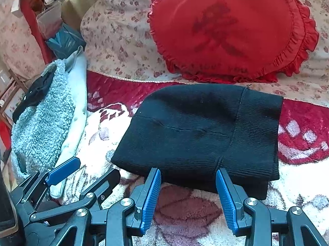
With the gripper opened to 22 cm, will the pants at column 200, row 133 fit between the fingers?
Yes
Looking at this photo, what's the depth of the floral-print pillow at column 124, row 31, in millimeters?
Around 476 mm
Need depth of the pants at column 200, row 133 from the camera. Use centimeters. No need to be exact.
Around 18 cm
